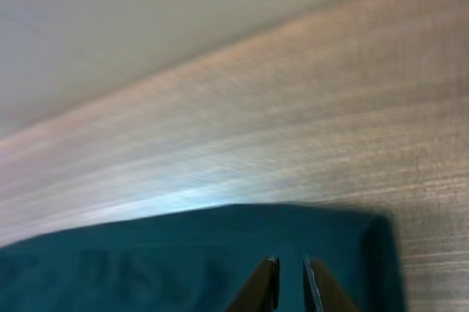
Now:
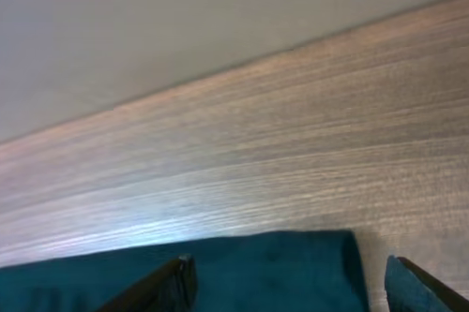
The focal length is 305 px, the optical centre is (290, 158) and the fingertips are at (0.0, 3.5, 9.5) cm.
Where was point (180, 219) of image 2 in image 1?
[213, 186]
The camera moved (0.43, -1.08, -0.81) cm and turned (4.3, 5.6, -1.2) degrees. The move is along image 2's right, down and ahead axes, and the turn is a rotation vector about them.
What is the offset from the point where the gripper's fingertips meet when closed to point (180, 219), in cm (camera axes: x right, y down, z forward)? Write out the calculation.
Match in image 1: (213, 186)
Lens distortion: small, but the point shifts too little to triangulate reliably
Depth ≈ 25.7 cm
Right of the camera = (x - centre x) × depth / focal length = (180 - 290) × 25.7 / 305 = -9.3 cm
Down from the camera = (y - centre y) × depth / focal length = (219 - 158) × 25.7 / 305 = 5.1 cm
From the fingertips = (right, down, depth) - fingertips = (-9.3, 5.1, 25.7) - (0.0, 3.5, 9.5) = (-9.3, 1.6, 16.2) cm
Between the fingers? no
